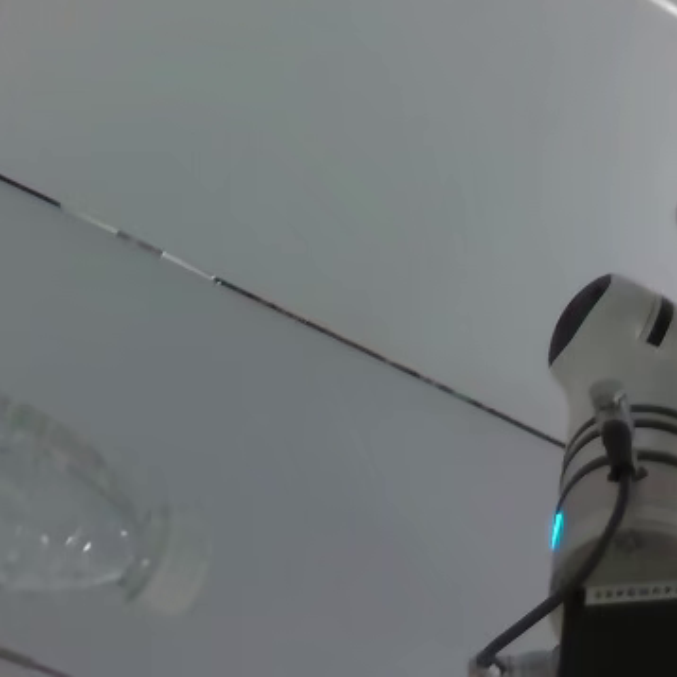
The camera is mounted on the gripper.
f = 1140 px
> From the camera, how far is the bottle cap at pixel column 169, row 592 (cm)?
39.4
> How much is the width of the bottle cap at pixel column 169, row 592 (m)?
0.017
